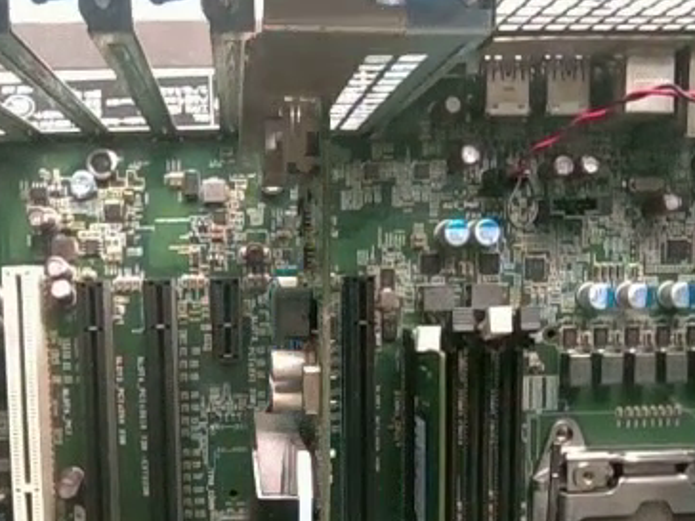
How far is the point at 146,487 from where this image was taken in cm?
22.9

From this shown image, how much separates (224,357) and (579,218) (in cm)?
12.0

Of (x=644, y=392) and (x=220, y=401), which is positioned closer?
(x=220, y=401)

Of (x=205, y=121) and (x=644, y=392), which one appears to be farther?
(x=644, y=392)

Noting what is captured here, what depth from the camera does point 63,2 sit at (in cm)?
12.1

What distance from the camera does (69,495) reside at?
0.215 m

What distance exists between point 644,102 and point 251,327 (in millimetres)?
129

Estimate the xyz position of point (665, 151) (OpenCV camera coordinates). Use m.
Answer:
(0.099, -0.033, 0.253)

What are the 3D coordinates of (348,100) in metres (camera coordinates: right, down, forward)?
(0.000, -0.038, 0.186)

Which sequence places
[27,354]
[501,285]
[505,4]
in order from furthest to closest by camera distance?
[501,285]
[27,354]
[505,4]

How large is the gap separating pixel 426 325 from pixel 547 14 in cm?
9.6

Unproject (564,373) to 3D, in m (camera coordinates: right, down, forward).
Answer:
(0.068, 0.036, 0.247)

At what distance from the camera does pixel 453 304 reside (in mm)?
239

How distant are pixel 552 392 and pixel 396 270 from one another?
0.064 meters

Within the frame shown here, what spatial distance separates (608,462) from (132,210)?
17.1cm

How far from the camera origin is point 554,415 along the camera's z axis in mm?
249

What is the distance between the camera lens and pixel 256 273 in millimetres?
235

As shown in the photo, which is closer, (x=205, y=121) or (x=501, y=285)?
(x=205, y=121)

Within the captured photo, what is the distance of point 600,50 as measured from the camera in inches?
8.86

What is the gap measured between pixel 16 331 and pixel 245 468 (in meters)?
0.083

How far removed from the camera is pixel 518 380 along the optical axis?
0.792ft

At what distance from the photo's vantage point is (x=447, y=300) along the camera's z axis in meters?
0.240

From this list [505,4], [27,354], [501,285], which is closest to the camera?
[505,4]
